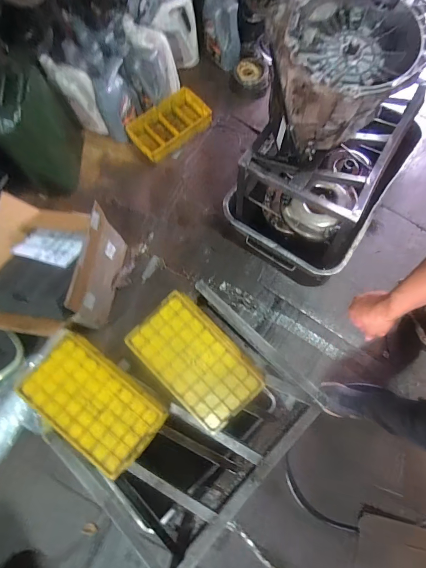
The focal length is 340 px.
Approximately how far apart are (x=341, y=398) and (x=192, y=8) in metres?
1.627

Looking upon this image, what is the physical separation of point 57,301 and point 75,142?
0.866m

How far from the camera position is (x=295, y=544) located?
106.9cm

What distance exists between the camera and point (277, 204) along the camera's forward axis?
129.5 centimetres

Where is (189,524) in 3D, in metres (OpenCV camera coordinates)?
(-0.076, 0.796, 1.106)

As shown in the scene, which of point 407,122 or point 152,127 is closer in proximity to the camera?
point 407,122

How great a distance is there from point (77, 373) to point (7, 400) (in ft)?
1.241

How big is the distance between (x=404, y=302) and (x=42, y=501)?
4.383 ft

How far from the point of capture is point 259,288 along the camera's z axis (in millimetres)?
1300

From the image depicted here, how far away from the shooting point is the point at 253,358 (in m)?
1.127

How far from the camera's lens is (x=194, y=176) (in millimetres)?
1492

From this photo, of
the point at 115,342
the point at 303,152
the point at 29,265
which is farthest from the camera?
the point at 115,342

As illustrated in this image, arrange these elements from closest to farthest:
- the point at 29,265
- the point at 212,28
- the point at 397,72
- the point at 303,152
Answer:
the point at 397,72 < the point at 303,152 < the point at 29,265 < the point at 212,28

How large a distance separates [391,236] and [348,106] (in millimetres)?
646

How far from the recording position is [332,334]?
124.2 cm

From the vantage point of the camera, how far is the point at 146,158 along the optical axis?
1.469m

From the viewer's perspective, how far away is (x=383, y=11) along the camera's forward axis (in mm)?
845

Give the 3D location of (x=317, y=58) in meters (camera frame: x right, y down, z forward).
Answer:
(0.262, -0.561, 0.844)

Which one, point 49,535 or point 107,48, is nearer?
point 49,535

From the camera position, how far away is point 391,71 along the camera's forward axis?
0.833 m

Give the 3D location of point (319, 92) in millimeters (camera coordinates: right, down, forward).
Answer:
(248, -445, 788)

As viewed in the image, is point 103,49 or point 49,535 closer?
point 49,535

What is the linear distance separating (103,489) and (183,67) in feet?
5.624
